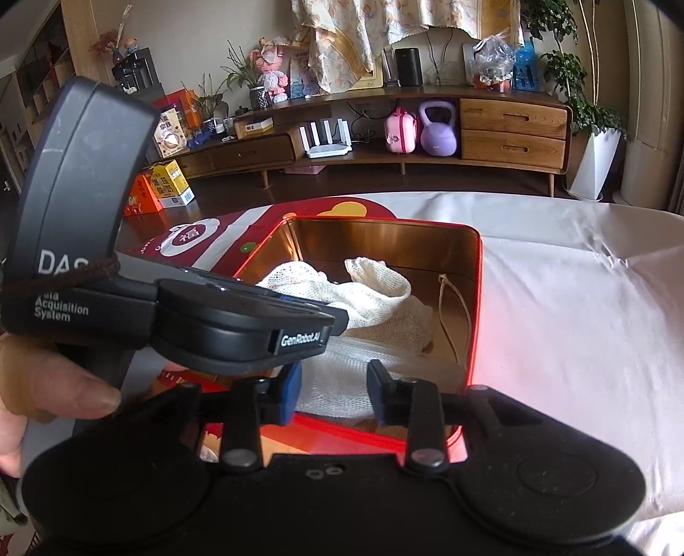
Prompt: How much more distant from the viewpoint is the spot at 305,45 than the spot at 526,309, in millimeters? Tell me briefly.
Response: About 1072 millimetres.

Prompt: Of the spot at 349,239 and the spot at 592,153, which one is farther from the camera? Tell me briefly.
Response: the spot at 592,153

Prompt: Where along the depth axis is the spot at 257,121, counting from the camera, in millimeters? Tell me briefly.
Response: Roughly 1530 millimetres from the viewpoint.

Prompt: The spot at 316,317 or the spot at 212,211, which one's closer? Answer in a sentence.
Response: The spot at 316,317 is closer.

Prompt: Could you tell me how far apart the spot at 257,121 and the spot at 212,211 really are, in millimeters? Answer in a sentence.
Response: They're about 581 millimetres apart.

